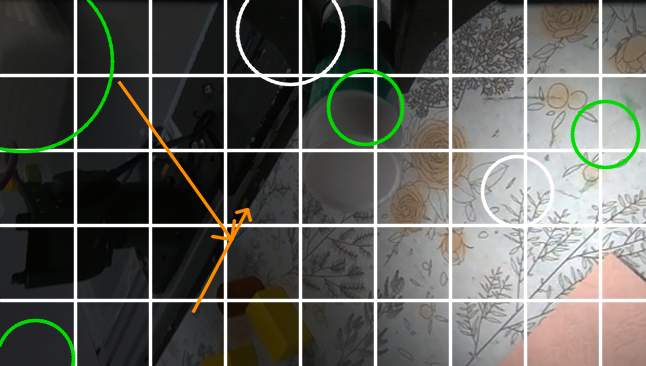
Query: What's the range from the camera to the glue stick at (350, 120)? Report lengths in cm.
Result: 9.2
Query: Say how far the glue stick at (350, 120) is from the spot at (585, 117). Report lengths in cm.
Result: 20.0
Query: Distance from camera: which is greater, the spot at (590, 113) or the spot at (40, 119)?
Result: spot at (40, 119)
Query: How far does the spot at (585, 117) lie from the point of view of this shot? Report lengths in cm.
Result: 24.7
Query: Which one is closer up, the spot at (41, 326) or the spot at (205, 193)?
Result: spot at (205, 193)
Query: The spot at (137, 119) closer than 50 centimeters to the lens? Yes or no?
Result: no
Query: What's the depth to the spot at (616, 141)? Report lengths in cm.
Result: 23.8
